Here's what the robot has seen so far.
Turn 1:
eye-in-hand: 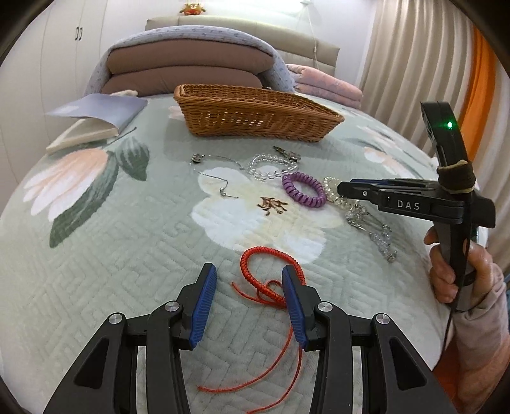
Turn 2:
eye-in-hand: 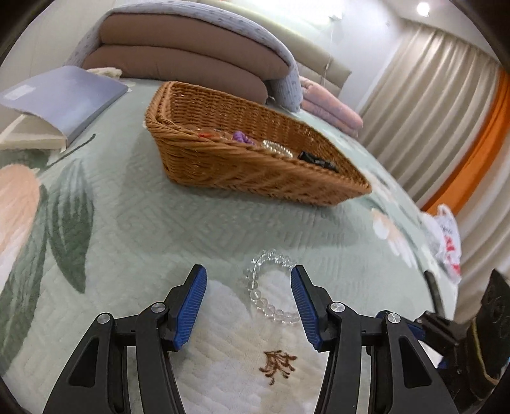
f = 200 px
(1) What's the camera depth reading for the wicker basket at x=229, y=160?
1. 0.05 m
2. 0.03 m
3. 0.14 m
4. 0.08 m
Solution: 3
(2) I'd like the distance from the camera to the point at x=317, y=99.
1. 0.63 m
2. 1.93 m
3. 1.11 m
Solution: 3
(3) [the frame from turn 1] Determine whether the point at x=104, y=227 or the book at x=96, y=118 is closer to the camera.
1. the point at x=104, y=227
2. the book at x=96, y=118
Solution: 1
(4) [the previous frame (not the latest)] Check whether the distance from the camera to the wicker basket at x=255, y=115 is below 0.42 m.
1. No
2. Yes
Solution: 2
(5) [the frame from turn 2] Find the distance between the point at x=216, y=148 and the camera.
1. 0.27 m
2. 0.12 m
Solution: 2
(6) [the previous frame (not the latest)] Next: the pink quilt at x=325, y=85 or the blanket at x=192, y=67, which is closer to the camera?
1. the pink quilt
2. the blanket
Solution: 2
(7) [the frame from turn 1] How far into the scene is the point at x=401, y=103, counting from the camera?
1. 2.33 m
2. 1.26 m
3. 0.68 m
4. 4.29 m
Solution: 2
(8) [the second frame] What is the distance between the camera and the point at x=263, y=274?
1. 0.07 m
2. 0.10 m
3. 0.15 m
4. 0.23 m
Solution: 3
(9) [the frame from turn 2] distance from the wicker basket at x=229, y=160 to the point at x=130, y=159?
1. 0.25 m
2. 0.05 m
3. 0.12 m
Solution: 3
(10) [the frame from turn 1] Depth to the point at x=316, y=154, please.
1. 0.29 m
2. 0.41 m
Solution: 1
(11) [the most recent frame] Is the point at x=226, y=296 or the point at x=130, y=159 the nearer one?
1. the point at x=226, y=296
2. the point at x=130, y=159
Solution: 1
